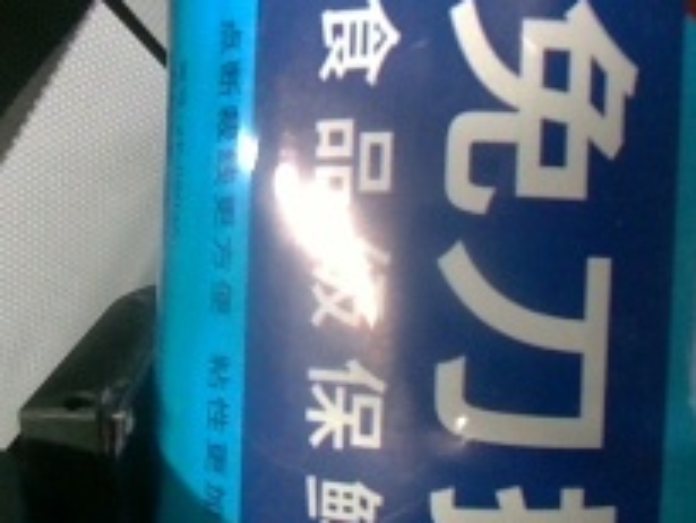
Q1. which of the tube at (456, 232) and the surface at (76, 96) does the camera see from farther away
A1. The surface at (76, 96)

Q2. which of the surface at (174, 521) and the surface at (89, 123) does the camera see from farther away
A2. The surface at (89, 123)

Q3. Does the gap between the lens and the surface at (310, 212) exceed 8.1 centimetres?
A3. No

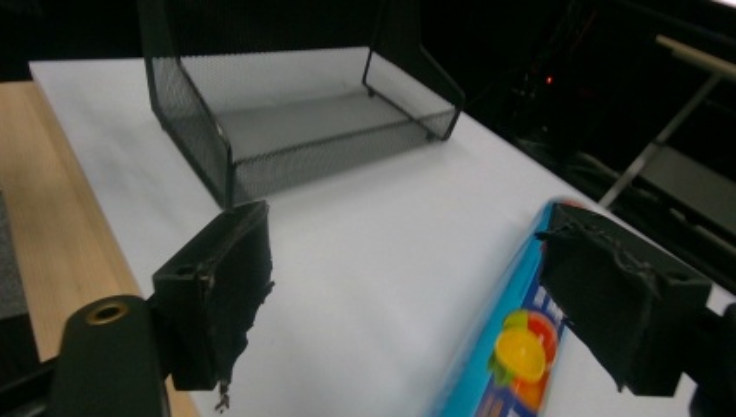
Q4. which of the surface at (683, 214) and the roll at (511, 348) does the camera see from farther away
A4. The surface at (683, 214)

Q5. which of the surface at (381, 165) and the surface at (651, 275) does the camera see from farther away
A5. The surface at (381, 165)

Q6. Does the gap between the lens and the surface at (690, 113) exceed 110 centimetres?
A6. Yes

